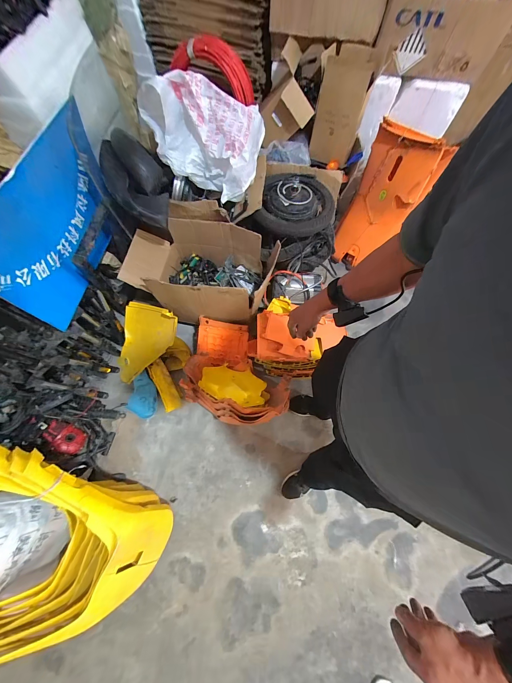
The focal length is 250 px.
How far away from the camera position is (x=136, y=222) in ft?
3.515

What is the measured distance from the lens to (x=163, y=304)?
1.153 meters

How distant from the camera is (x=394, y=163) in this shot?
1.076m

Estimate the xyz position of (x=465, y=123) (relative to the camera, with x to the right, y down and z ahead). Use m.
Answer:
(0.953, -0.991, 1.125)

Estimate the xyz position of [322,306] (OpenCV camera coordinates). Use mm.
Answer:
(149, -79, 557)

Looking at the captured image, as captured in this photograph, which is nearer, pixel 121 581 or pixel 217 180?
pixel 121 581

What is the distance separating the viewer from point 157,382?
4.113 feet

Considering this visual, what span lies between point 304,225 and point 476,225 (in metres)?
0.910

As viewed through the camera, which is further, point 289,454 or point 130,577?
point 289,454

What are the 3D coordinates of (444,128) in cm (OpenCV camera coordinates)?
(83.1, -93.9, 108.7)

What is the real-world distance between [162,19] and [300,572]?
7.881ft

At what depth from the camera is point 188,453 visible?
1.176m

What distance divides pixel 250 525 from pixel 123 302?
117.6 cm

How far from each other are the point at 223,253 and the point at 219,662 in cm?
166.3

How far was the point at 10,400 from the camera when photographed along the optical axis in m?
1.027

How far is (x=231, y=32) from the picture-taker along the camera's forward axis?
1004mm

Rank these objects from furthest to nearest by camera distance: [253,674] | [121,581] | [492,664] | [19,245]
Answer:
[253,674] > [121,581] > [19,245] > [492,664]

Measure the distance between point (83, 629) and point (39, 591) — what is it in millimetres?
175

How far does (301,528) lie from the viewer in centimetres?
109.3

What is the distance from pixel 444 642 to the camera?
13.30 inches

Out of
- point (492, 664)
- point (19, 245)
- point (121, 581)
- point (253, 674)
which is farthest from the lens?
point (253, 674)

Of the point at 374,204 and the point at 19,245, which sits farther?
the point at 374,204

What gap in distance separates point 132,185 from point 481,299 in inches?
43.01
